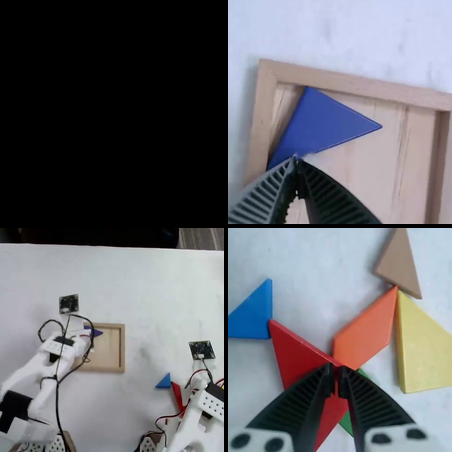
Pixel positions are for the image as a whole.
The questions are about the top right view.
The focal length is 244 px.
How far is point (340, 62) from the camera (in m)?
0.140
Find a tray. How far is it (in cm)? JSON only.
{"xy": [365, 86], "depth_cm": 13.8}
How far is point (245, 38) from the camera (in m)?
0.130
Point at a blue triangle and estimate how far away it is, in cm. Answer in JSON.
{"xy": [319, 125], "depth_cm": 13.1}
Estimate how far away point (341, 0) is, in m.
0.140
